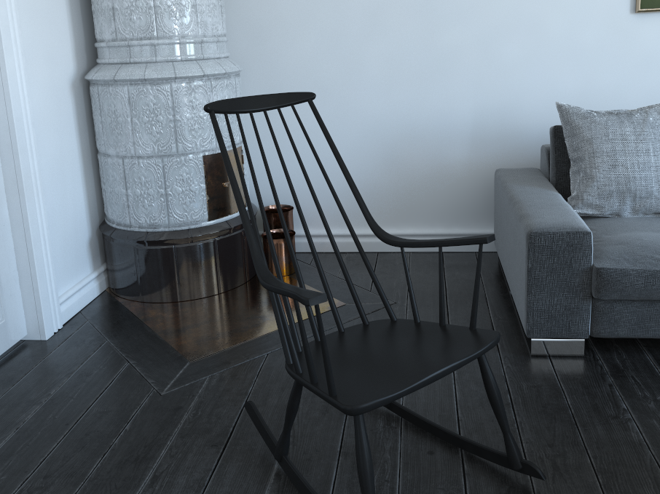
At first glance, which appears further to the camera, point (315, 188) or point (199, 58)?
point (315, 188)

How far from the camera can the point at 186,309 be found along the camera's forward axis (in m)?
2.93

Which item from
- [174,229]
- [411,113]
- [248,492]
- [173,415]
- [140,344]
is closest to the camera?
[248,492]

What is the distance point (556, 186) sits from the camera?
2880mm

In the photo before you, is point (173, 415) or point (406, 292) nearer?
point (173, 415)

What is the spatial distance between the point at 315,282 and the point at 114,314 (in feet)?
3.02

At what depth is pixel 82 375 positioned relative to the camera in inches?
95.8

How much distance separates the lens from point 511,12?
3035 millimetres

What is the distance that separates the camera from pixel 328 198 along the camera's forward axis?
3.48m

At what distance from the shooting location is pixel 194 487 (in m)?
1.84

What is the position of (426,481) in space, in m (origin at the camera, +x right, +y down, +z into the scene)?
(0.26, 0.62, 1.80)

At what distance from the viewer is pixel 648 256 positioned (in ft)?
7.31

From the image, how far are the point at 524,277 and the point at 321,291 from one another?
105 cm

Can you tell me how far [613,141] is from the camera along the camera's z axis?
2.57 metres

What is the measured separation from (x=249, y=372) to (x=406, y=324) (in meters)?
0.74

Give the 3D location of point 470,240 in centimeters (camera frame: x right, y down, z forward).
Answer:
(38, -2, 171)

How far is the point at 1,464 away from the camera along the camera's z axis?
1.98 m

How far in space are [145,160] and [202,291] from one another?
66cm

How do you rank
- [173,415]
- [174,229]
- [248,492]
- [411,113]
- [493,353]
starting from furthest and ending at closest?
[411,113] → [174,229] → [493,353] → [173,415] → [248,492]

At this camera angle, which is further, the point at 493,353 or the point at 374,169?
the point at 374,169

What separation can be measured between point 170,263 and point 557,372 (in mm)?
1696

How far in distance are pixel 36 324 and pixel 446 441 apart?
5.67ft

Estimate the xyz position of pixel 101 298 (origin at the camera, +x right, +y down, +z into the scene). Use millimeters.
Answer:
(-1076, 238, 3109)
